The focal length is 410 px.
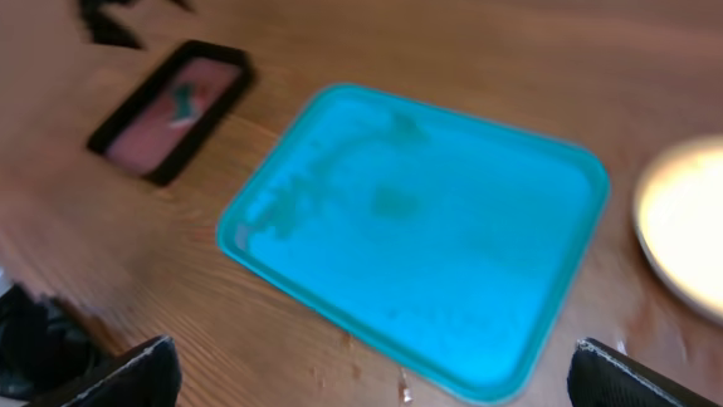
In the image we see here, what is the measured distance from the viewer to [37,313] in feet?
1.364

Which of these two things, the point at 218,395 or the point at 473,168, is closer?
the point at 218,395

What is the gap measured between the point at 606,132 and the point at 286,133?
1.391 ft

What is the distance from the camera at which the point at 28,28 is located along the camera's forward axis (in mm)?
853

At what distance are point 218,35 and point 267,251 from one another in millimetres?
504

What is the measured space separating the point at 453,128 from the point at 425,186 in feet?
0.306

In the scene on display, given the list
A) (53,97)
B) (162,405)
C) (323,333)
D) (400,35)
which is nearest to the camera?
(162,405)

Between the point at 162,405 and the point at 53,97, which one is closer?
the point at 162,405

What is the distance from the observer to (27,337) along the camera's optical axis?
1.328 feet

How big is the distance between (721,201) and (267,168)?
0.524 m

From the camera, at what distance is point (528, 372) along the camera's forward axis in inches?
14.47

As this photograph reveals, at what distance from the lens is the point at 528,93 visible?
528 mm

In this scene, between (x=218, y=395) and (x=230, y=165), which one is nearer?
(x=218, y=395)

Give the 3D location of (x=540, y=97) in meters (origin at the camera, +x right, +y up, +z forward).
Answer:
(0.231, 0.137, 0.520)

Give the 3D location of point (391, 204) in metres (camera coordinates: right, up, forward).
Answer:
(0.037, -0.001, 0.497)

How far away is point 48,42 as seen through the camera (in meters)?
0.870

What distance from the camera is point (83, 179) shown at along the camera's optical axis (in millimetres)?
686

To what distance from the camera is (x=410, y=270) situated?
448mm

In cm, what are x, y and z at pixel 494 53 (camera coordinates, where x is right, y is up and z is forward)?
(19.1, 21.5, 57.9)

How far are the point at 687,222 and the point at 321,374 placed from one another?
0.395 meters

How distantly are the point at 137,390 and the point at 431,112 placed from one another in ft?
1.699

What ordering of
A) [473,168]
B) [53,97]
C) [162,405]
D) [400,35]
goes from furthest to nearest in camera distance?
[53,97] → [400,35] → [473,168] → [162,405]

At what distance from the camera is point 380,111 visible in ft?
1.901
